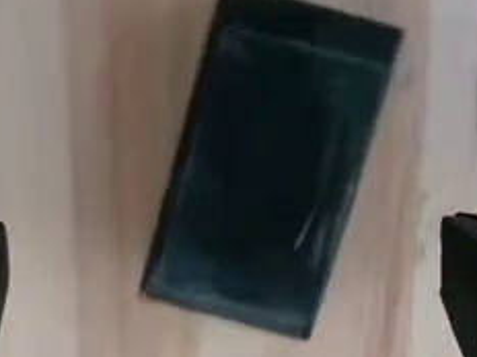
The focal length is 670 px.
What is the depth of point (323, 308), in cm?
14.1
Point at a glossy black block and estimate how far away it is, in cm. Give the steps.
Pixel: (272, 159)
Endpoints: (227, 317), (313, 5)
Size in pixels = √((313 − 227)² + (317 − 5)²) = 324 px
Actual size ≈ 6.0 cm
Depth = focal length × actual size / size in pixels = 670 × 6.0 / 324 = 12.4 cm
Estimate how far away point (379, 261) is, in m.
0.139
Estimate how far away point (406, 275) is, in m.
0.139
